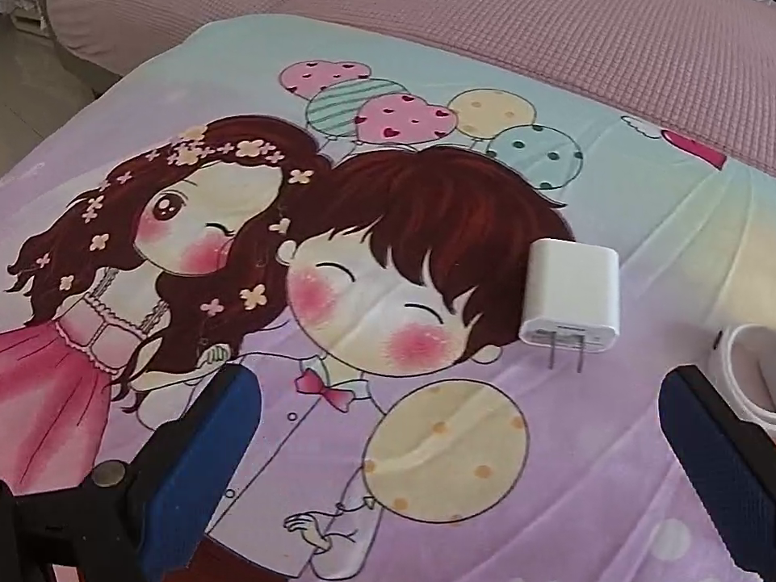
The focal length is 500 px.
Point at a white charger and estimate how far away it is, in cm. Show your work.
Pixel: (572, 282)
Edges: (567, 347), (580, 243)
Size in the image = √((580 − 567)² + (347 − 243)²) = 105 px
True size ≈ 4.7 cm
Depth = focal length × true size ÷ size in the image = 500 × 4.7 ÷ 105 = 22.4 cm
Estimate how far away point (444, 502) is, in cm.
17.0
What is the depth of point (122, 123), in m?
0.30
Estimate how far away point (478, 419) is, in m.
0.19
